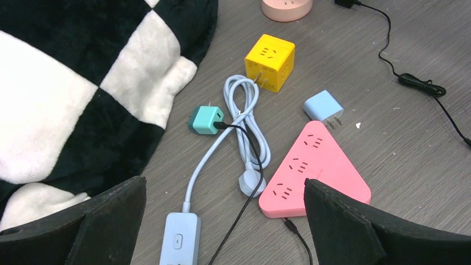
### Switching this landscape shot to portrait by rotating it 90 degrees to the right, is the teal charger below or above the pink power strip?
above

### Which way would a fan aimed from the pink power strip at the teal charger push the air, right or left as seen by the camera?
left

